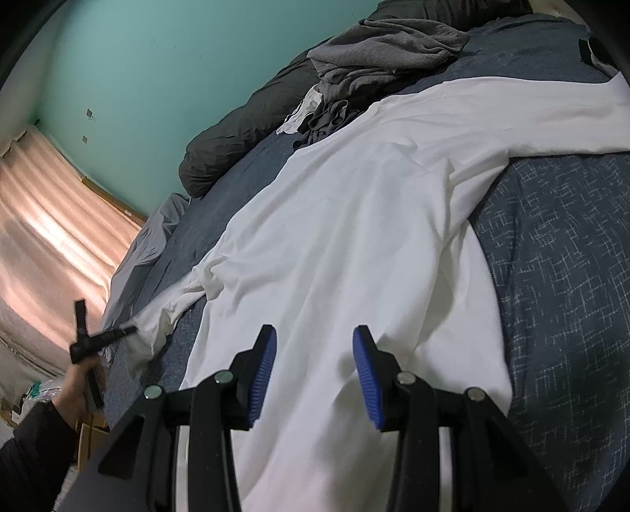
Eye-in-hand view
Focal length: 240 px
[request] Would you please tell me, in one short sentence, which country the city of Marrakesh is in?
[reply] Marrakesh is in Morocco.
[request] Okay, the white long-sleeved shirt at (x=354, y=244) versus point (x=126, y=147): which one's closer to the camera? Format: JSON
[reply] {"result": "white long-sleeved shirt at (x=354, y=244)"}
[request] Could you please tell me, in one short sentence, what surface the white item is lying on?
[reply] It is lying on a bed with a dark patterned cover.
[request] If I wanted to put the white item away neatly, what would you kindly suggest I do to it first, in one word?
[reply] Fold
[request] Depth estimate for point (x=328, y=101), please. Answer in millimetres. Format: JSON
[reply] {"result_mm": 396}
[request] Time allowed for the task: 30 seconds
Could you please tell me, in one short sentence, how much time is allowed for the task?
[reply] The time allowed for the task is 30 seconds.
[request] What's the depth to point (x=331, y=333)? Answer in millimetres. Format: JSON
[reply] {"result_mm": 148}
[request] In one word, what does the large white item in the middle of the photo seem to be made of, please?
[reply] Fabric
